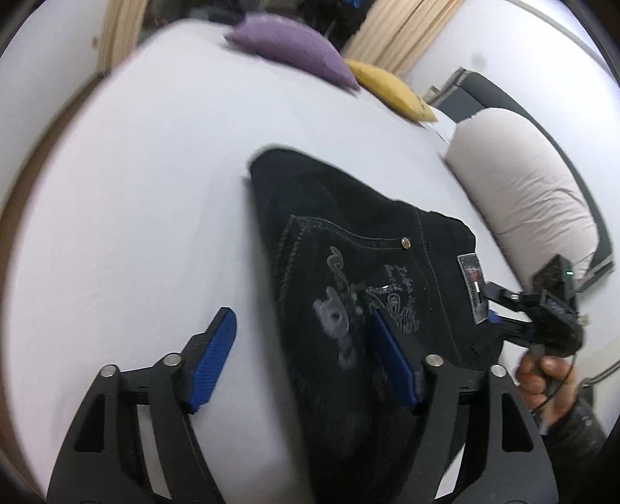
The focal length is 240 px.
Query: From where this photo was taken, how far away is the yellow cushion at [391, 91]?
Result: 79.2 centimetres
Query: The purple cushion at [290, 50] is less than 100 centimetres from camera, true? Reply YES or NO.
Result: YES
Query: How far is the yellow cushion at [391, 91] from the purple cushion at [290, 50]?
Result: 49.9 centimetres
Query: How far is point [311, 331] from where the picture was taken?
Result: 11.7 centimetres
Query: How much distance separates the camera from point [305, 284]?
Result: 12.7 centimetres
Query: the camera and point [460, 157] more than 50 centimetres apart? Reply YES or NO.
Result: YES
Query: Is the camera closer to point [503, 192] than to point [477, 303]? Reply YES or NO.
Result: NO
Query: From this vantage point, how far off is point [476, 160]?
Result: 59.1 centimetres
